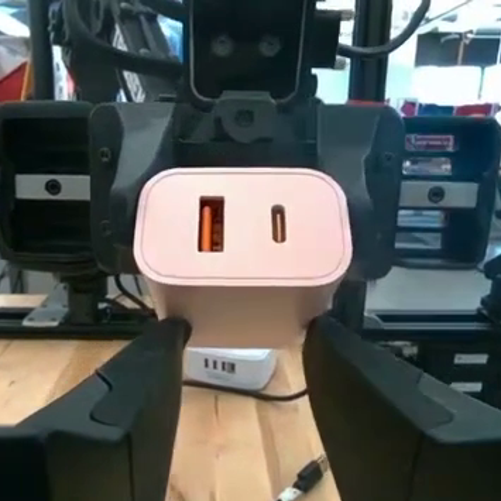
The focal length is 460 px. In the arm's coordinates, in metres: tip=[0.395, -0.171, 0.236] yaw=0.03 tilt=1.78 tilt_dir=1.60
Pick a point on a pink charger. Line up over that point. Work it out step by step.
Pink charger: pixel (243, 225)
Where the gripper would land: (249, 337)
Offset right in the picture ≈ -0.002 m
Offset up in the picture ≈ -0.011 m, ignoring height (the point only appears above the landing spot because of the viewpoint)
Picture right, in the arm's axes = (cos(yaw), sin(yaw)) = (cos(0.03), sin(0.03)) = (1.000, 0.030)
Picture up, in the arm's axes = (-sin(yaw), cos(yaw)) = (-0.030, 1.000)
Move = offset right × picture right + offset up × picture up = -0.002 × (1.000, 0.030) + (-0.011) × (-0.030, 1.000) = (-0.002, -0.011) m
Target = tip + move = (0.395, -0.171) + (-0.002, -0.011) = (0.393, -0.182) m
Distance to move = √((-0.002)² + (-0.011)²) = 0.011 m
Lined up before the move (within 0.02 m)? 0.011 < 0.02, so yes
